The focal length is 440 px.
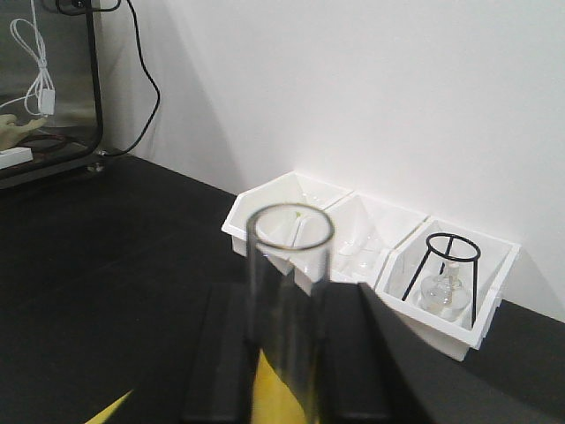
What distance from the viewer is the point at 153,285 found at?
2.521 feet

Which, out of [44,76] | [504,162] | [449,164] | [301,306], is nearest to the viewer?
[301,306]

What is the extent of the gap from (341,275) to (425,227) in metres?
0.192

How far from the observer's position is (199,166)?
1.192 meters

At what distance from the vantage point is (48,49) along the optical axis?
1.028 metres

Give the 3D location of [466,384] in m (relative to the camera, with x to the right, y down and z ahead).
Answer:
(0.031, 0.031, 0.073)

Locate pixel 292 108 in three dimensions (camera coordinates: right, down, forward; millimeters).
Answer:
(22, -198, 956)

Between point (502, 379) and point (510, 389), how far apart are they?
19 mm

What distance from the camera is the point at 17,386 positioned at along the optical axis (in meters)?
0.561

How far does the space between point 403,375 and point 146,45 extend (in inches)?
48.57

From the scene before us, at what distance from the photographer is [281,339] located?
0.097 meters

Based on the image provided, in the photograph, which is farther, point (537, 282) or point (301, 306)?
point (537, 282)

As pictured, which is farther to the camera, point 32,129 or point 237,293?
point 32,129

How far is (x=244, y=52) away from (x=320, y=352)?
97.0 cm

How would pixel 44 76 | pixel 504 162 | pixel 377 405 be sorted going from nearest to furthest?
pixel 377 405 < pixel 504 162 < pixel 44 76

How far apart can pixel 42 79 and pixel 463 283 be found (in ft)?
3.315

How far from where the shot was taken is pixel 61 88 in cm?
107.2

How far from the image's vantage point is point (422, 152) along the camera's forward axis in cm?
81.7

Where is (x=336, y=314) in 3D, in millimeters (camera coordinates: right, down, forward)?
(12, 26, 99)

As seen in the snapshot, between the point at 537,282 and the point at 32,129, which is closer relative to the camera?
the point at 537,282

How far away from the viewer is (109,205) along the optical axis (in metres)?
1.040

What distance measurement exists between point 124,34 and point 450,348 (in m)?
1.096

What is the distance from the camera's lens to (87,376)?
0.582 m
